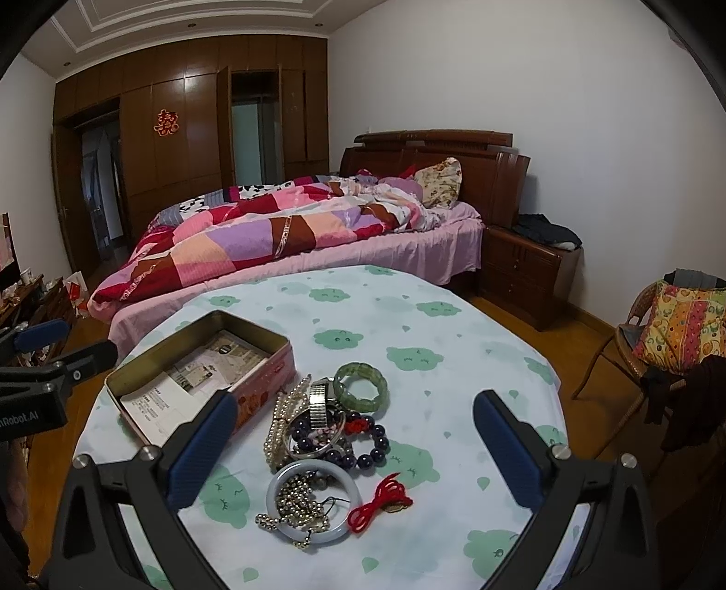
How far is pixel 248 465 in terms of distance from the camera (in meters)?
0.206

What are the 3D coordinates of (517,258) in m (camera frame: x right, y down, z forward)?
(0.855, -0.210, 1.400)

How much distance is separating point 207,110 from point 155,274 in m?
2.764

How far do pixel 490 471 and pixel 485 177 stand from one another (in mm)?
1771

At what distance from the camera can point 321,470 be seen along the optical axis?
200mm

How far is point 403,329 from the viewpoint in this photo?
395 millimetres

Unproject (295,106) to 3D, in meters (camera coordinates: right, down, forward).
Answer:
(-0.794, -2.321, 2.849)

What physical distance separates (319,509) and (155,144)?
3504mm

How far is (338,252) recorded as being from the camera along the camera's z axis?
3.752 feet

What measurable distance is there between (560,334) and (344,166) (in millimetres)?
2543

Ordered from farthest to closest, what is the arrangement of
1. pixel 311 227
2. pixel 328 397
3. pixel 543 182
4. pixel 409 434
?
1. pixel 543 182
2. pixel 311 227
3. pixel 328 397
4. pixel 409 434

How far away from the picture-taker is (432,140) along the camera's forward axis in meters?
1.925

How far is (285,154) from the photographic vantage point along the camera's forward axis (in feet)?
10.008

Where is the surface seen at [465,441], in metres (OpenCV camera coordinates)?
(0.098, 0.136, 0.227)

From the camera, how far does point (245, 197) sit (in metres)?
1.958

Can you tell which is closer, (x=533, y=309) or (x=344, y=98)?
(x=533, y=309)

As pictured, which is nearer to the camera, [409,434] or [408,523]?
[408,523]

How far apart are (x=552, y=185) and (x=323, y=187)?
1418mm

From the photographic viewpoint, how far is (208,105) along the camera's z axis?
7.652ft

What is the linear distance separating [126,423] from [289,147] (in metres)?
3.496

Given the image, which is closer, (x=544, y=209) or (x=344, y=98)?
(x=544, y=209)

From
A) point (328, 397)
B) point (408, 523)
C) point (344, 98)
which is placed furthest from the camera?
point (344, 98)

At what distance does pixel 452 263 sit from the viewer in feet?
4.880
